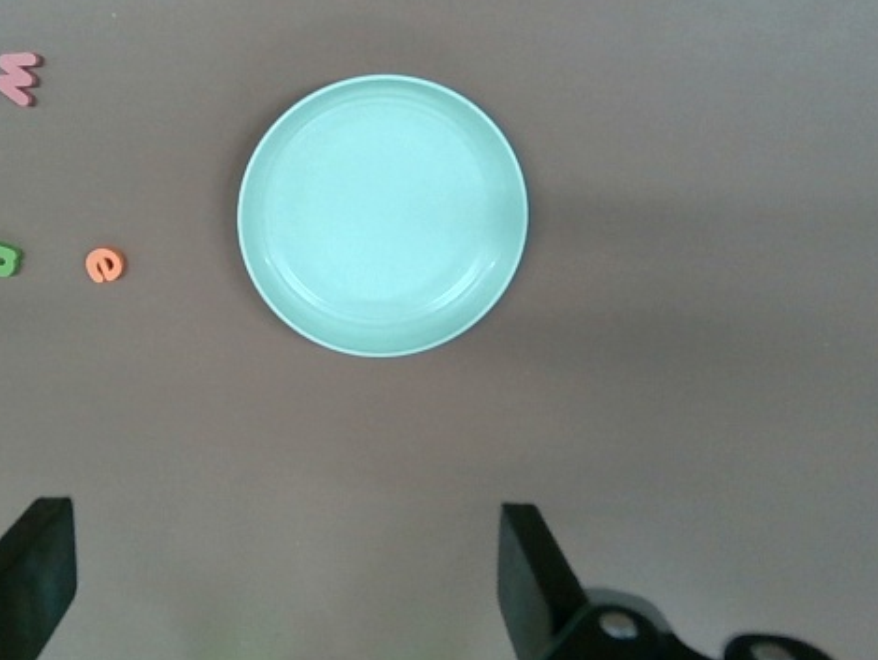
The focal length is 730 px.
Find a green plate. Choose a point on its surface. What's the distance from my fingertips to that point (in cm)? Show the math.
Where the fingertips would meet: at (293, 518), depth ≈ 16.4 cm
Green plate: at (383, 217), depth ≈ 51.6 cm
Ahead = object depth - fingertip depth = 51.6 - 16.4 = 35.2 cm
Right of the fingertips ≈ 4.1 cm
Down from the fingertips ≈ -8.6 cm
Total distance = √(ahead² + right² + down²) = √(35.2² + 4.1² + (-8.6)²) = 36.5 cm
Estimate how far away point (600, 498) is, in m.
0.595
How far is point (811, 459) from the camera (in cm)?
58.5
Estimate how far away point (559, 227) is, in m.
0.525
